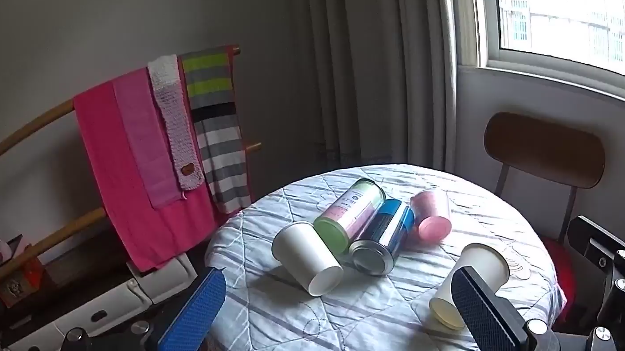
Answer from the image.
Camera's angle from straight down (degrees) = 65°
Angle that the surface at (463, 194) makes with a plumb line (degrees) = 90°
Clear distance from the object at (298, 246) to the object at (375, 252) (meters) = 0.025 m
